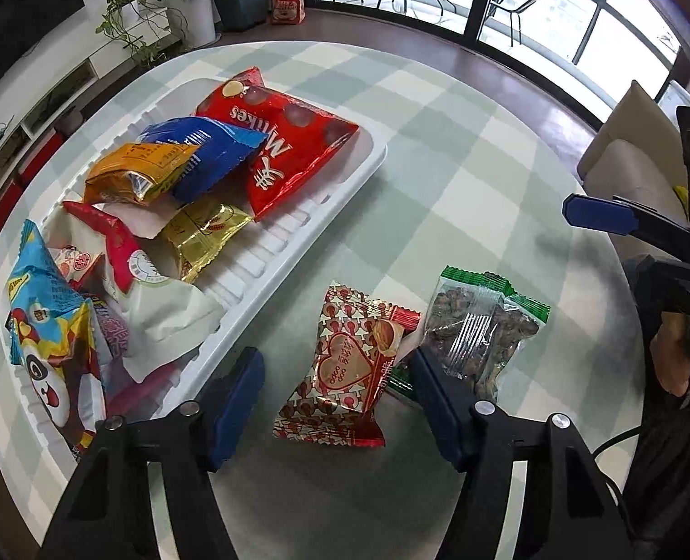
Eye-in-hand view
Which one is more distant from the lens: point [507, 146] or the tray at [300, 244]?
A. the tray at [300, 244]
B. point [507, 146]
B.
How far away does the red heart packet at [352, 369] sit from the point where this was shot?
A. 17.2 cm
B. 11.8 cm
B.
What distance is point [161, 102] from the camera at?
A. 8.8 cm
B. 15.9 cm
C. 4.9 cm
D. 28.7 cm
B.
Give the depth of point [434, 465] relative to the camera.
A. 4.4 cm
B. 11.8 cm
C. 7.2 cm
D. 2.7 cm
B.
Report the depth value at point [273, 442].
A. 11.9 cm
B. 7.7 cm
A.
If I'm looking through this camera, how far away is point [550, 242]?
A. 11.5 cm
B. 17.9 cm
B.
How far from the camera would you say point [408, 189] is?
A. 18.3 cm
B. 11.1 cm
A.
